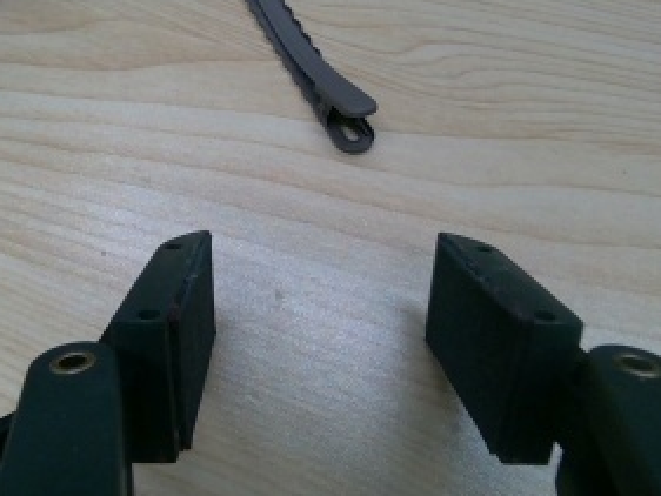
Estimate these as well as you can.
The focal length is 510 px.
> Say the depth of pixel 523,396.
71 mm from the camera.
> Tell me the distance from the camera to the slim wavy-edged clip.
Around 144 mm.
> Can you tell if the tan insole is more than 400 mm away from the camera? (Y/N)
I can't find the tan insole in this picture.
